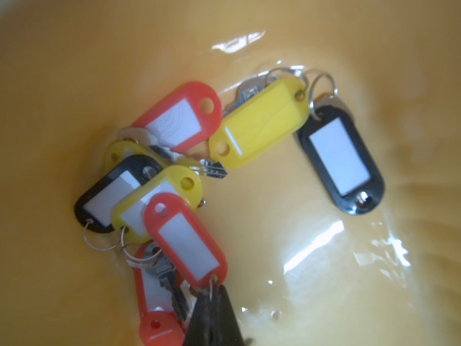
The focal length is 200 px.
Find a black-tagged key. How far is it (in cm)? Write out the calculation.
Pixel: (132, 173)
Edges: (87, 225), (143, 155)
Size in the image = √((143 − 87)² + (225 − 155)²) = 90 px
Actual size ≈ 4.0 cm
Depth = focal length × actual size / size in the image = 200 × 4.0 / 90 = 8.9 cm
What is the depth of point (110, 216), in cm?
9.1
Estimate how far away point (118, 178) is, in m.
0.09
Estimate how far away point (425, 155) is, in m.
0.08
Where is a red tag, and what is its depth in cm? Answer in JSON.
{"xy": [162, 335], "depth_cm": 9.7}
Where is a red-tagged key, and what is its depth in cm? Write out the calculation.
Pixel: (174, 227)
Edges: (152, 198), (211, 275)
Size in the image = √((211 − 152)² + (275 − 198)²) = 97 px
Actual size ≈ 4.1 cm
Depth = focal length × actual size / size in the image = 200 × 4.1 / 97 = 8.5 cm
